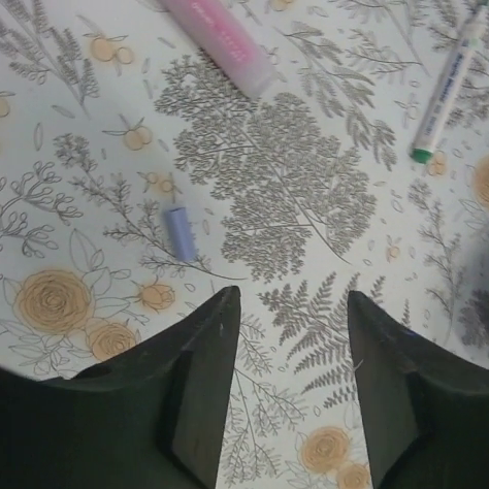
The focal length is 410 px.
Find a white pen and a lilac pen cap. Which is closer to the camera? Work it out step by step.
White pen: pixel (441, 105), depth ≈ 26.3 cm
Lilac pen cap: pixel (182, 236), depth ≈ 23.6 cm
Depths: 23.6 < 26.3
Answer: lilac pen cap
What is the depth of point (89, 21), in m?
0.21
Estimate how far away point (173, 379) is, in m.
0.07
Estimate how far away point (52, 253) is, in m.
0.23
